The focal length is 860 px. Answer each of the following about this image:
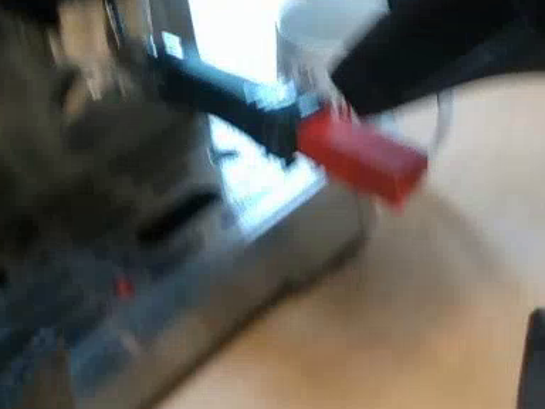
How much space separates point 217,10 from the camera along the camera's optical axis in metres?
0.777

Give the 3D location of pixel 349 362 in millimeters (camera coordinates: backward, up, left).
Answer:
(-436, -80, -39)

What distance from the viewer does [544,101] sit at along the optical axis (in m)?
0.639

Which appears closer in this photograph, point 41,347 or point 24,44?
point 41,347

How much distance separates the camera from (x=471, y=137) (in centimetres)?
60.3

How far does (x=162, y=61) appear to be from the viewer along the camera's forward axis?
0.362 metres

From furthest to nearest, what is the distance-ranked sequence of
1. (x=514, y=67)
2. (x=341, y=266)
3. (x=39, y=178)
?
(x=341, y=266)
(x=39, y=178)
(x=514, y=67)

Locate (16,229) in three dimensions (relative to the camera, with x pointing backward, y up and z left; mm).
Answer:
(-435, -12, 129)

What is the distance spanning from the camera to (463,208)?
53.8cm

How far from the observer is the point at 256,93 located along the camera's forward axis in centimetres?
33.2

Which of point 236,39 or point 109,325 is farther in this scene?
point 236,39

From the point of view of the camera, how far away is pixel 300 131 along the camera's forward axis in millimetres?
319

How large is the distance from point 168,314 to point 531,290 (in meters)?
0.209

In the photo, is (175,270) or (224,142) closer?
(175,270)

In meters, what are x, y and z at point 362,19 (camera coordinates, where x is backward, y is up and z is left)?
(-0.572, 0.124, -0.060)

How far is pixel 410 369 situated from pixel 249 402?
83 millimetres

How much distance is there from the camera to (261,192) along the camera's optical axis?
45.6 centimetres

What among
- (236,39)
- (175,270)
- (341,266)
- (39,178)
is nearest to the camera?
(175,270)

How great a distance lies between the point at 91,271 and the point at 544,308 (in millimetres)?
240

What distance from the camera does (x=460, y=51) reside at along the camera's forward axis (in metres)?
0.251

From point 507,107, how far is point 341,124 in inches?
13.73

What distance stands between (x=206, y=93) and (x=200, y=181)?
125mm

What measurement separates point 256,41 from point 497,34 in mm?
498
